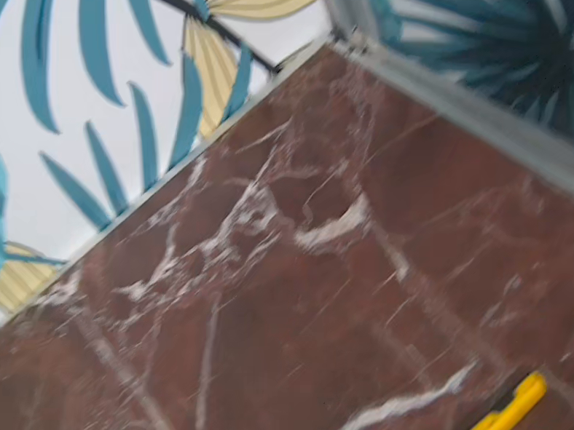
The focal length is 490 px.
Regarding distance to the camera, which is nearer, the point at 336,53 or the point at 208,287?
the point at 208,287

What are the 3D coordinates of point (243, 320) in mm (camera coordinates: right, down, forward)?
(-37, 82, 397)

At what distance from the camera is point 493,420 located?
275 millimetres

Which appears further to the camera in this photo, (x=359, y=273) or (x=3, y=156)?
(x=3, y=156)

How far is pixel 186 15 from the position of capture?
51.5 centimetres

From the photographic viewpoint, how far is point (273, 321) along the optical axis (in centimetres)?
38.5

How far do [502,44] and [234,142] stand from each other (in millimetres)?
260

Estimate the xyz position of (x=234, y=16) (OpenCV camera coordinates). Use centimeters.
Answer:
(-5.7, -19.4, 54.1)

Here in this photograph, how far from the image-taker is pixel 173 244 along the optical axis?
1.586 ft

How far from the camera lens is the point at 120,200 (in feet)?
1.86

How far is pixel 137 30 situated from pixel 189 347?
29.6cm

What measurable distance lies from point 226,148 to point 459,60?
0.24 metres

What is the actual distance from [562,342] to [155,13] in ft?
1.44

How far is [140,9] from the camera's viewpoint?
19.35 inches

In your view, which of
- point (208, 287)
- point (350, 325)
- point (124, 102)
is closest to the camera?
point (350, 325)

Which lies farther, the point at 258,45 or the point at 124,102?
the point at 258,45

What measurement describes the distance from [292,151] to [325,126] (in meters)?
0.04

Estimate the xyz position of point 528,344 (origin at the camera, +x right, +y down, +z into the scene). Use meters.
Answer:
(0.147, 0.075, 0.305)

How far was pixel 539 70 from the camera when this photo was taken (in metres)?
0.40

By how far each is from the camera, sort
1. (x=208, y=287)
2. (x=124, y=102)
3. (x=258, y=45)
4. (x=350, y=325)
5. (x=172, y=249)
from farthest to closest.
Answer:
(x=258, y=45) > (x=124, y=102) > (x=172, y=249) > (x=208, y=287) > (x=350, y=325)

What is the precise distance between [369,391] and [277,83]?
355 millimetres

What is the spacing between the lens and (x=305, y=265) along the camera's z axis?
1.326ft

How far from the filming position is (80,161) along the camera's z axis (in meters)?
0.53
